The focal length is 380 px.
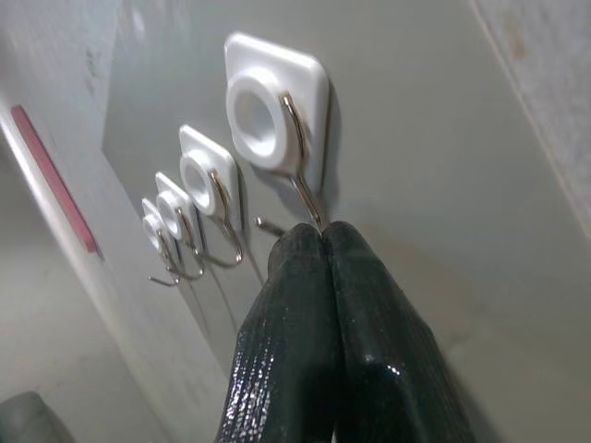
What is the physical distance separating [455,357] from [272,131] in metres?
0.082

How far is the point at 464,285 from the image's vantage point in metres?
0.090

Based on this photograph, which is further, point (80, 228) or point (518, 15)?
point (80, 228)

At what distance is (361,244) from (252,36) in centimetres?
7.0

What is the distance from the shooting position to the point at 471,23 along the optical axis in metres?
0.066

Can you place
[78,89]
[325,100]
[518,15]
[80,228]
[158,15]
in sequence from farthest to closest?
[80,228], [78,89], [158,15], [325,100], [518,15]

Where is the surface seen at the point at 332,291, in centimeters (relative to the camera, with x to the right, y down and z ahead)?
(0.7, 1.4, 7.1)

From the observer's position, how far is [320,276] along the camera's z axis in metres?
0.071

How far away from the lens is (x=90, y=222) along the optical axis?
62.8 centimetres

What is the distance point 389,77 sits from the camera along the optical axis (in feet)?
0.267

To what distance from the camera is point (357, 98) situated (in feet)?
0.296

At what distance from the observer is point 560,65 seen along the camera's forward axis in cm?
6.0

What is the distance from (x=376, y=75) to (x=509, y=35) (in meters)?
0.027

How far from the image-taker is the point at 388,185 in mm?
94

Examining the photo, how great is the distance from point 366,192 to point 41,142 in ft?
2.592

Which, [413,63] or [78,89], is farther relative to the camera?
[78,89]

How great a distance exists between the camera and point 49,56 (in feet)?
1.140

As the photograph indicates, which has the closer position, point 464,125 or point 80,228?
point 464,125

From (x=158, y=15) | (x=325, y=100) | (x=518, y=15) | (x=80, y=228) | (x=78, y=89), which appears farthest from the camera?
(x=80, y=228)

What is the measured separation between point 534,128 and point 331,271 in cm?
4.5

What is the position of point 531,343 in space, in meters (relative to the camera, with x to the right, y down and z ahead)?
(0.052, 0.028, 0.083)

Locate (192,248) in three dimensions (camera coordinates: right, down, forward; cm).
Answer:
(-6.0, 1.8, 22.1)
